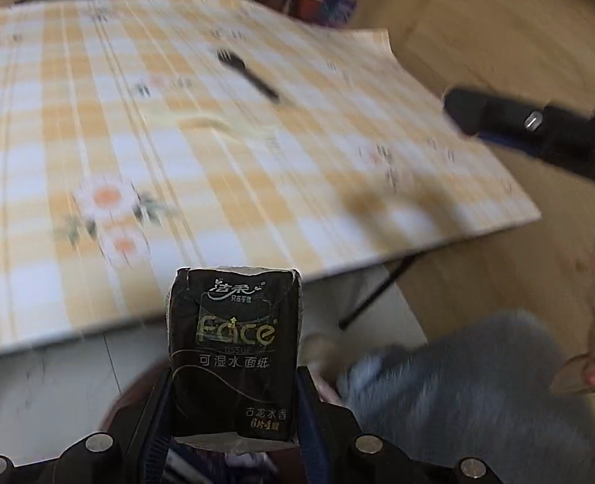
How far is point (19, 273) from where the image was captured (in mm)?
139

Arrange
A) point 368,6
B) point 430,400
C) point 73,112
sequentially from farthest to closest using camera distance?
point 368,6 → point 430,400 → point 73,112

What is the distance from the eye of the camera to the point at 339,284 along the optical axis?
937 millimetres

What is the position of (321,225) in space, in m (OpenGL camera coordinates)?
(0.017, 0.012, -0.258)

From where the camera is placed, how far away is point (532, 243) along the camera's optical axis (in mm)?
697

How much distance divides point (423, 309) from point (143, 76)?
2.938 feet

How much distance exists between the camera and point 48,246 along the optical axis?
156mm

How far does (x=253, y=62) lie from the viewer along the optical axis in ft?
1.35

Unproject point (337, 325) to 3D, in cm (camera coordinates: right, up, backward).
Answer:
(9.9, -19.7, -84.9)

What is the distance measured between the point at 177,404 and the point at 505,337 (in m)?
0.33

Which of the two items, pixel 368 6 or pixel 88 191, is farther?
pixel 368 6

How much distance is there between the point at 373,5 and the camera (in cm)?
78.0

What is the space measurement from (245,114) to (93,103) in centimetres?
13.4

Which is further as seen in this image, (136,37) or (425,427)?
(136,37)

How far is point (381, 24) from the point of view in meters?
0.79

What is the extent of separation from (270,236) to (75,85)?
8.63 inches

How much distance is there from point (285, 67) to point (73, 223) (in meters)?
0.36

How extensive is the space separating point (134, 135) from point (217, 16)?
40.6cm

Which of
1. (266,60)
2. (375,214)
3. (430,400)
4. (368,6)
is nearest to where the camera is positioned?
(375,214)

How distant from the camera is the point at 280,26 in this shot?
0.59 meters

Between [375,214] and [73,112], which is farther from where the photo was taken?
[375,214]

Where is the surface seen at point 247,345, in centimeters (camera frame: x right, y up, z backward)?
(-1.6, -3.3, -11.3)

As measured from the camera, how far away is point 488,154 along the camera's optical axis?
2.141ft
